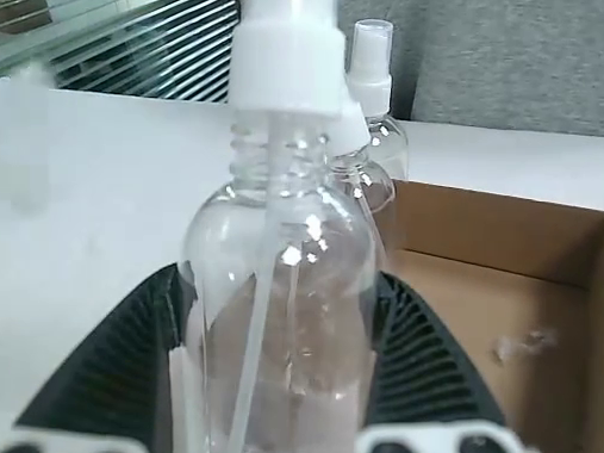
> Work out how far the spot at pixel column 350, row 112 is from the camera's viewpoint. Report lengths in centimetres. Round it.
21 cm.
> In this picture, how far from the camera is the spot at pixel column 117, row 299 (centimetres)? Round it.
I'd say 33 cm.
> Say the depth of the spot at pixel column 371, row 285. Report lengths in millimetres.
121 mm from the camera.
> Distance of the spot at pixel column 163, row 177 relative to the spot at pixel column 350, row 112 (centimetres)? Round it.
Straight line: 27 cm.
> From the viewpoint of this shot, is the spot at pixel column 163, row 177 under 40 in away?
Yes
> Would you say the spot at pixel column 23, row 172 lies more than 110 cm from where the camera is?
No
